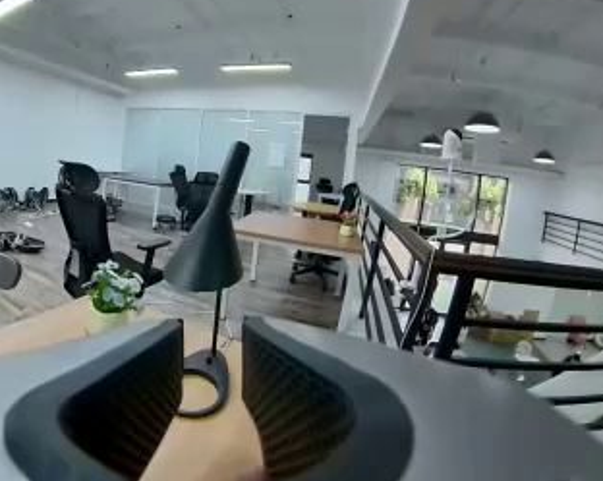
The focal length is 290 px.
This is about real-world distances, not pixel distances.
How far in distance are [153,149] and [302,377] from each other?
6.28 metres

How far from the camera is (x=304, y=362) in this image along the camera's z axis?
0.09 m

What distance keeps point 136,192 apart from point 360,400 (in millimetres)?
5894

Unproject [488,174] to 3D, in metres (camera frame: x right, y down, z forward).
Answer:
(3.832, -1.159, 5.676)

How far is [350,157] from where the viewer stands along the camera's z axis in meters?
5.09

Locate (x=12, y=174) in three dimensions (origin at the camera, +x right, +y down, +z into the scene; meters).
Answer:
(-4.910, -0.936, 3.329)

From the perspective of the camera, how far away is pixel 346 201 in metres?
3.06

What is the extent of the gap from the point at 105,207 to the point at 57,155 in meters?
4.89

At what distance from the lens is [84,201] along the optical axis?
1180 millimetres

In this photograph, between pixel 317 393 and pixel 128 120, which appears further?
pixel 128 120

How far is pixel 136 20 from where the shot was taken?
11.186 ft

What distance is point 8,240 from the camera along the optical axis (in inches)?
87.52

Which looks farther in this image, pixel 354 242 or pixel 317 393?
pixel 354 242

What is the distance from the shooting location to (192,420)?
50.1 centimetres

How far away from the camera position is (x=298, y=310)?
2.69 m

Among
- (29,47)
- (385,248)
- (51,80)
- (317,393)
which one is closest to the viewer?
(317,393)

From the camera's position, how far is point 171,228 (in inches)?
173.21

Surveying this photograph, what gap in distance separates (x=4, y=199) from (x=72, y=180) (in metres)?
4.31

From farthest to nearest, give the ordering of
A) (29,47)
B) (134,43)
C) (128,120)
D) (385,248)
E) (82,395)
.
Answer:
(128,120), (134,43), (29,47), (385,248), (82,395)

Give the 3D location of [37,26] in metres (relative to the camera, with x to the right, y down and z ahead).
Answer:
(-4.302, -3.564, 2.692)

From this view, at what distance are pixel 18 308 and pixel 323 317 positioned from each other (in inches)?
96.54

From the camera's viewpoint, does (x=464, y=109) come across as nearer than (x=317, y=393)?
No

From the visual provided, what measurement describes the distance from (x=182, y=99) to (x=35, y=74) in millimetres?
3015
